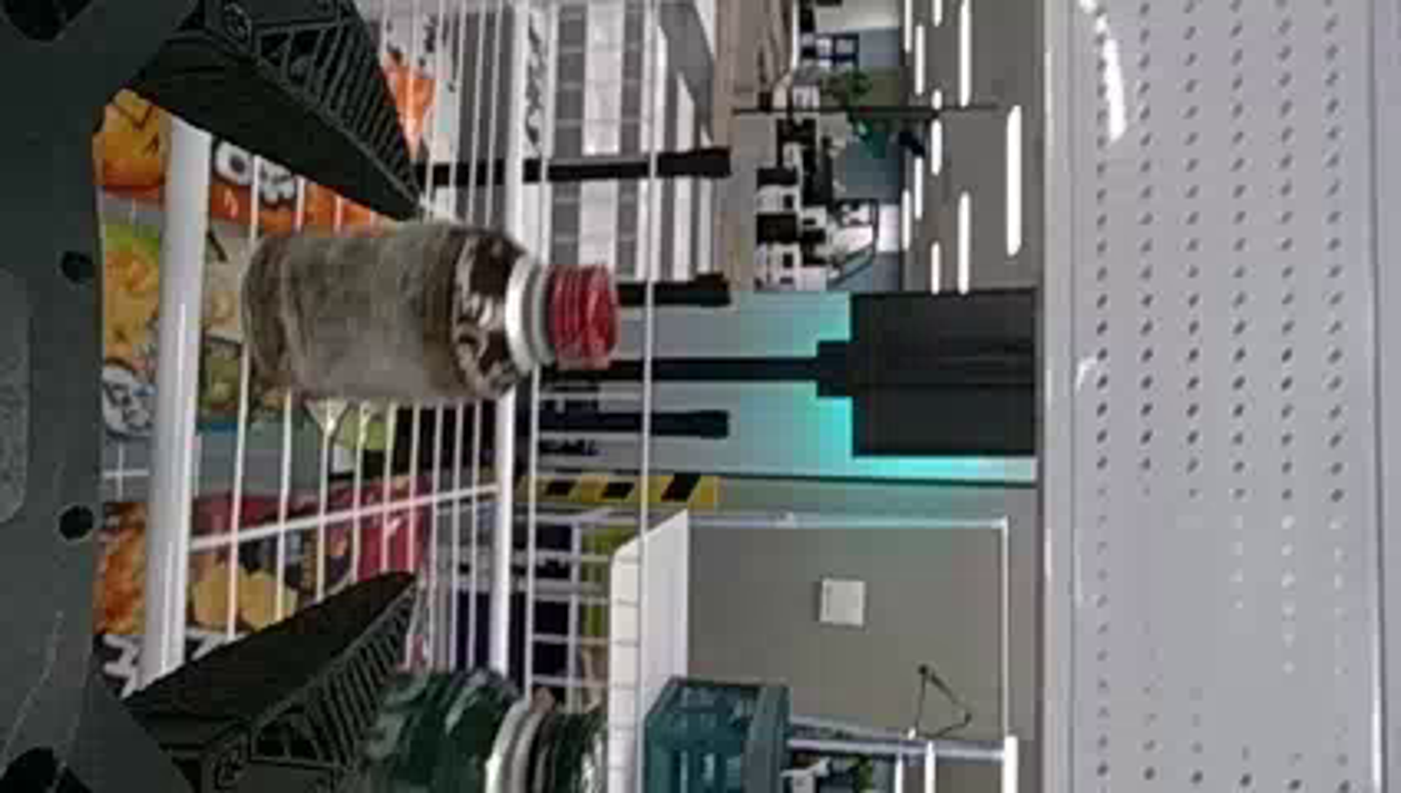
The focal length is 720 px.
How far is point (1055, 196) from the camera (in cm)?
42.5
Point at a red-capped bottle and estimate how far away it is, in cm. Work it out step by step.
Pixel: (371, 312)
Opposite edges: (431, 223), (431, 401)
Apparent size = 401 - 223 = 178 px
Real size ~ 6.6 cm
Distance from the camera = focal length * real size / apparent size = 720 * 6.6 / 178 = 26.7 cm
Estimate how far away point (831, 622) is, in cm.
204.7
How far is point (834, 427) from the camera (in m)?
2.116
